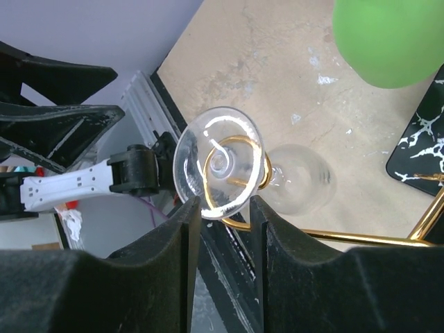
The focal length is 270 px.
Give me the side offset to the bowl seen at column 298, row 180, measured from the fingertips.
=> Right by 4.4 inches.
How far in front of the tool tip does the bowl seen at column 298, row 180 sit along the tool axis, ignoring sideways offset?
=> About 6.6 inches.
